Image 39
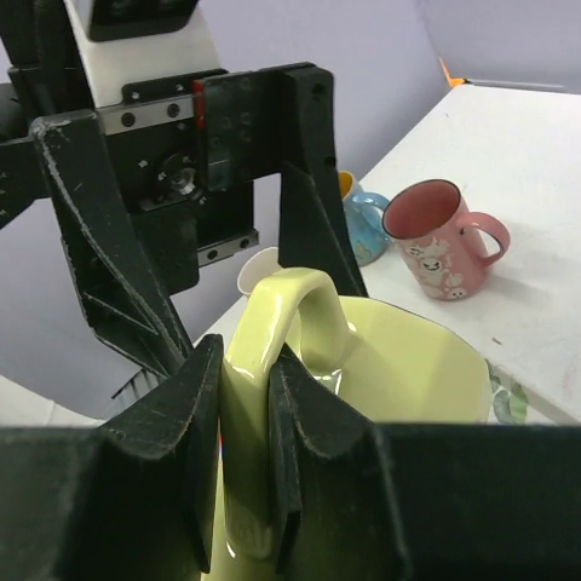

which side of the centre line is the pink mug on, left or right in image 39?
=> right
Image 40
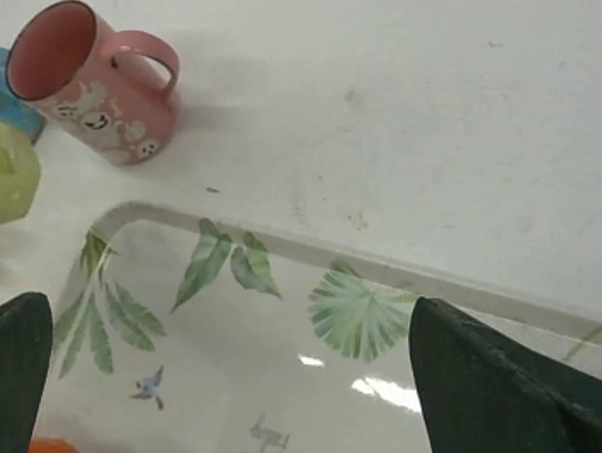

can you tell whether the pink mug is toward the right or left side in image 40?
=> left
